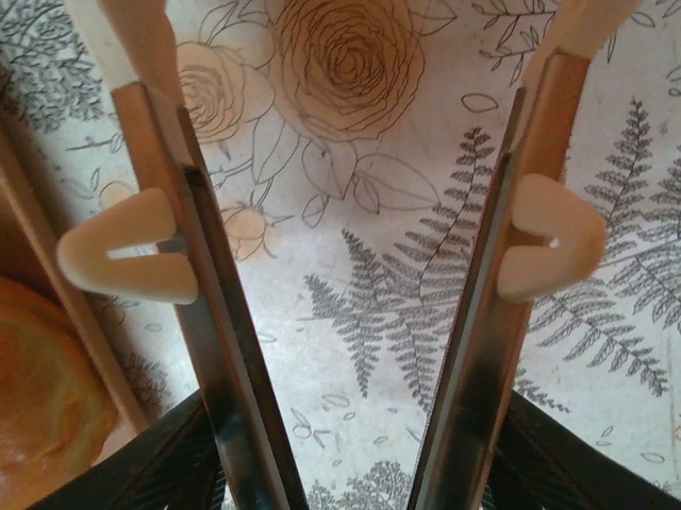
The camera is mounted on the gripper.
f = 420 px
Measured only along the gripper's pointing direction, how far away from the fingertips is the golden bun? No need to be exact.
About 2 cm
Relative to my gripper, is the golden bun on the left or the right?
Left
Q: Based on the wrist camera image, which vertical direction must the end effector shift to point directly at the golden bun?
Down
